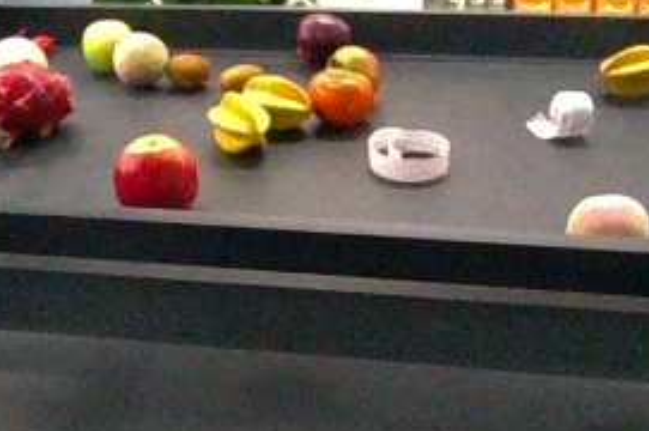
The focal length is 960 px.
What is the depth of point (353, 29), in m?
1.53
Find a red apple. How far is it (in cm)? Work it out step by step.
Pixel: (159, 168)
Edges: (113, 171), (197, 171)
Size in the image = 197 − 113 = 84 px
Actual size ≈ 9.4 cm
Distance from the camera = focal length × actual size ÷ size in the image = 960 × 9.4 ÷ 84 = 107.4 cm
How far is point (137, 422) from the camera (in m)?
0.78
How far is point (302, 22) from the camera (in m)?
1.49
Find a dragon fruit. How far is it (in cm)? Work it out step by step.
Pixel: (20, 99)
Edges: (0, 70), (20, 136)
Size in the image = √((20 − 0)² + (136 − 70)²) = 69 px
Actual size ≈ 8.9 cm
Distance from the camera = focal length × actual size ÷ size in the image = 960 × 8.9 ÷ 69 = 123.8 cm
